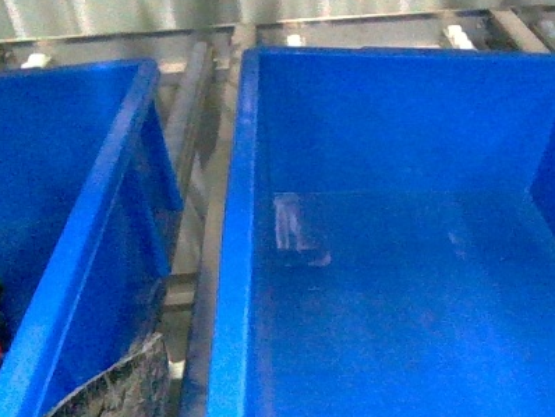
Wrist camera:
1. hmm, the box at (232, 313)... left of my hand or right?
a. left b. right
a.
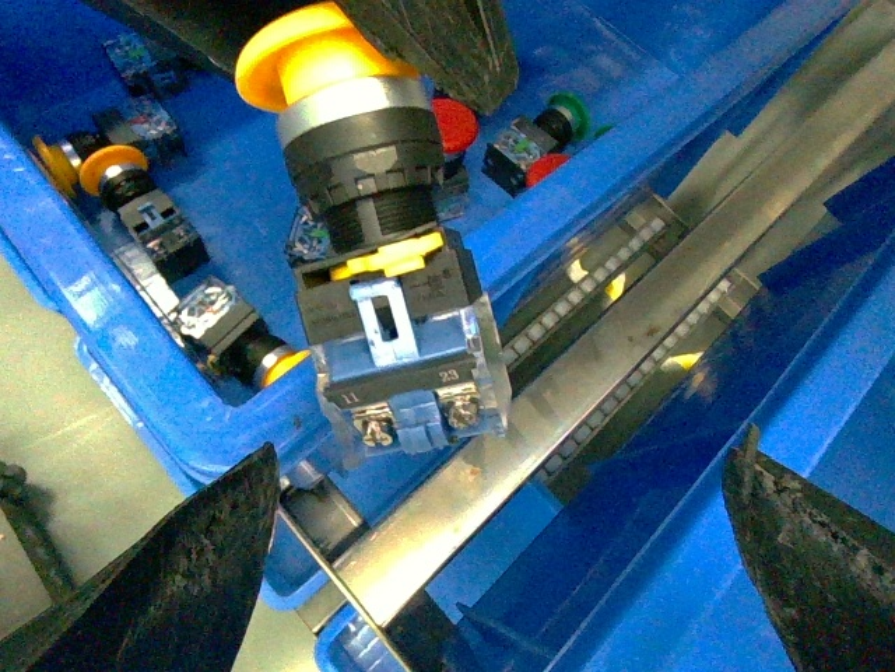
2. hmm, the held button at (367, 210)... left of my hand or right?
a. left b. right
a.
